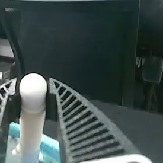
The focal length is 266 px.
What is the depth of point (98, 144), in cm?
8.7
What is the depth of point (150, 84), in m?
0.787
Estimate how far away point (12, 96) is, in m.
0.114
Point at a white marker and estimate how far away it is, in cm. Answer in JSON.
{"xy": [32, 109], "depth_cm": 12.6}
